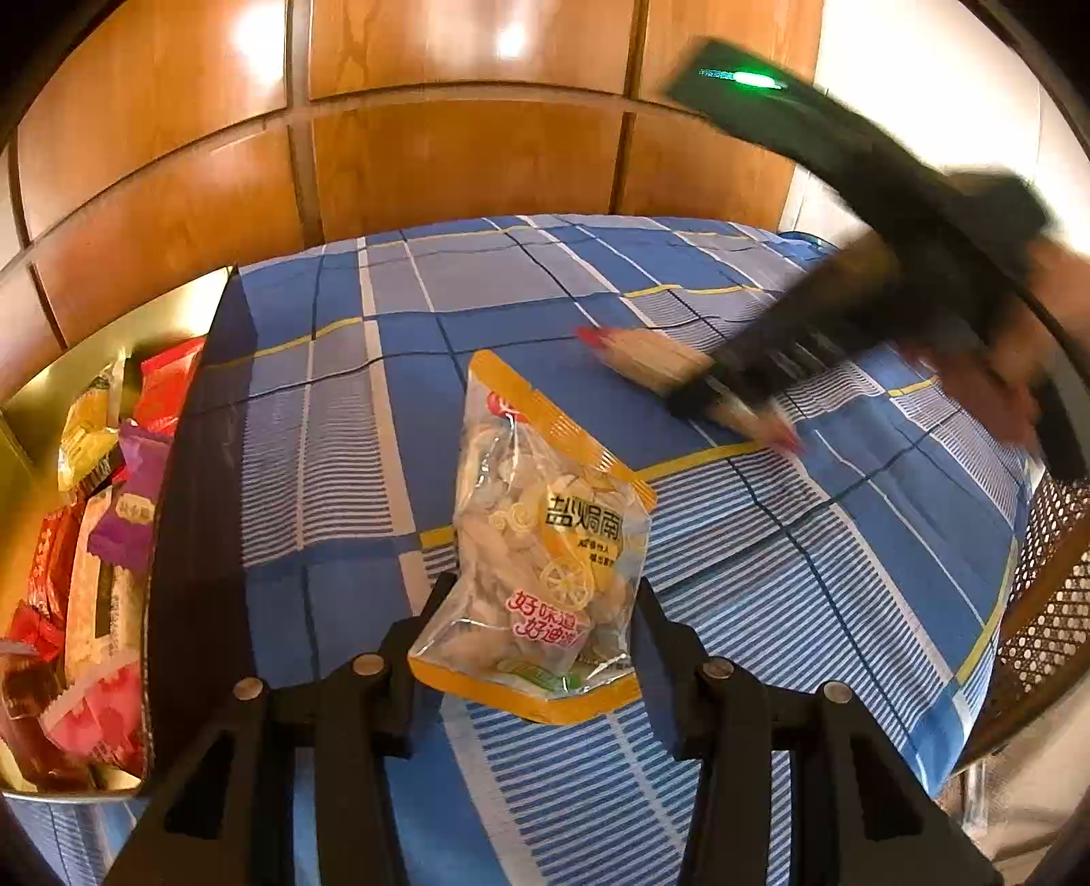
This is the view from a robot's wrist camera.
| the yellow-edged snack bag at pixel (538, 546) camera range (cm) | 10 |
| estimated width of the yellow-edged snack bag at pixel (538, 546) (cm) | 5 |
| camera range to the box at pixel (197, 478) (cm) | 10 |
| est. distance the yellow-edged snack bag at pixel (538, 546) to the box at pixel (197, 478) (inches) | 4 |
